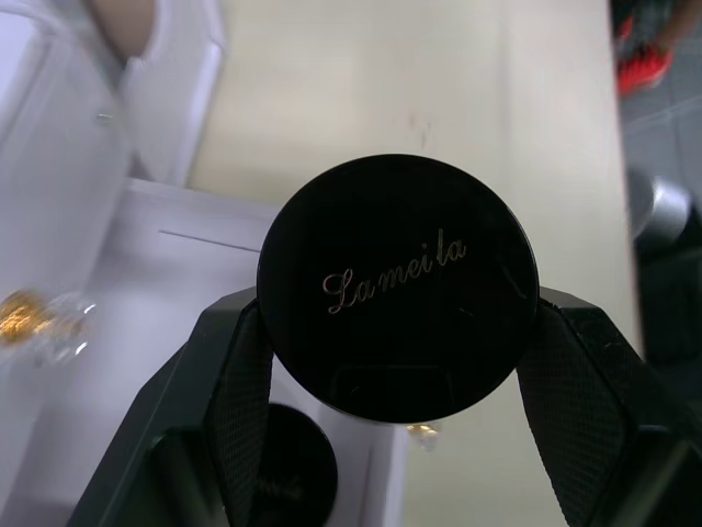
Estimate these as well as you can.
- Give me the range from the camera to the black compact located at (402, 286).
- About 7.7cm.
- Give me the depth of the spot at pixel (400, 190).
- About 7.7cm.
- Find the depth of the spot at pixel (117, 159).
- About 15.0cm.
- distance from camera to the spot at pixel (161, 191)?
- About 17.6cm.
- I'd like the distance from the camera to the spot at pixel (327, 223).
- About 7.7cm.
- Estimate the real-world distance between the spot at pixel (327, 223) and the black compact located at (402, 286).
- About 1.7cm.
